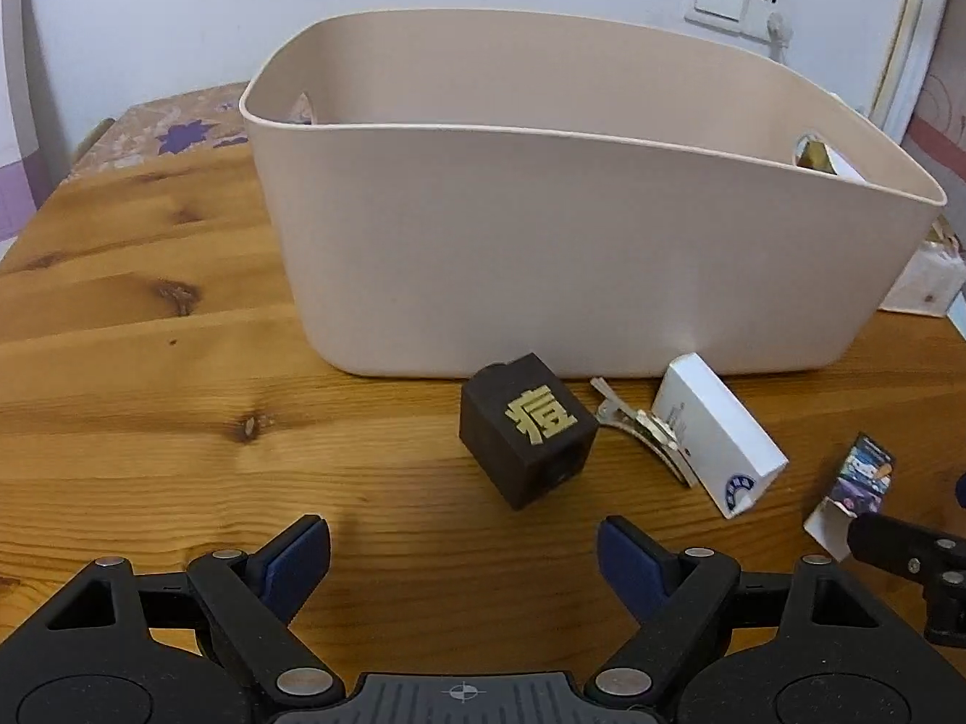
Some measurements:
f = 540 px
Prompt: What's the grasp width for the dark cube near x=528, y=432?
Response: 4.1 centimeters

Prompt: Which is further off, the white box near x=725, y=445 or the beige plastic bin near x=589, y=193?
Response: The white box

Prompt: I'd like the distance from the camera to the dark cube near x=528, y=432.
Response: 17.6 centimeters

